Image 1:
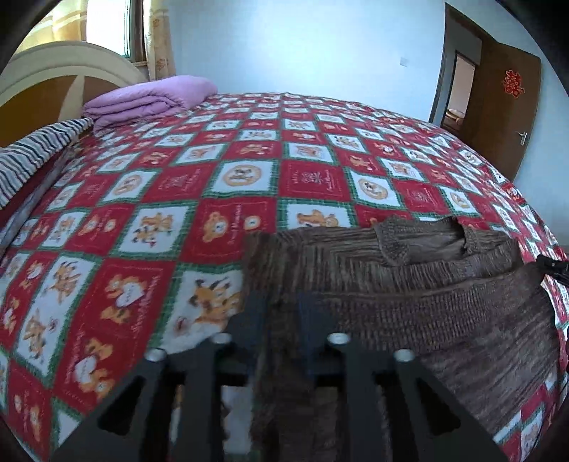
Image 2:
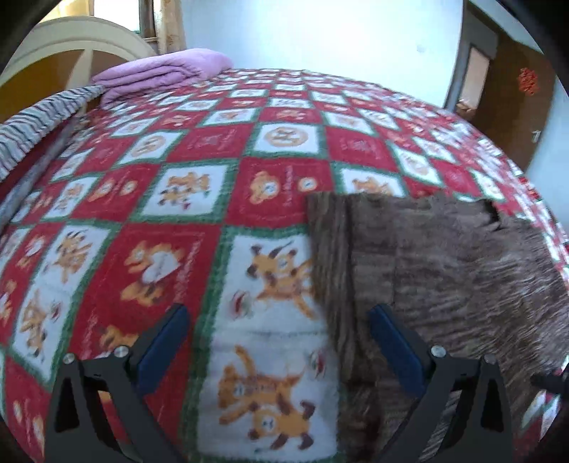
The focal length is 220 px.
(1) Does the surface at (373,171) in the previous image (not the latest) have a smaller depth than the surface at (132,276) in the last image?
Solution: No.
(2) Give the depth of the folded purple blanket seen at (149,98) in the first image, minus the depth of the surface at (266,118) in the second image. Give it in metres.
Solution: 0.26
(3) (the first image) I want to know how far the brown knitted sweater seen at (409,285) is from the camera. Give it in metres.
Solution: 0.18
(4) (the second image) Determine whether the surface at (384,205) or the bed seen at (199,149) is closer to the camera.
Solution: surface at (384,205)
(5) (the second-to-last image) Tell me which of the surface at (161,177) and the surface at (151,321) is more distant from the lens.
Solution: surface at (161,177)
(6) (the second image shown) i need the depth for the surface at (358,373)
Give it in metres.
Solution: 0.09
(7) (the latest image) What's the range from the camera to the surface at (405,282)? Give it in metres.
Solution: 0.12
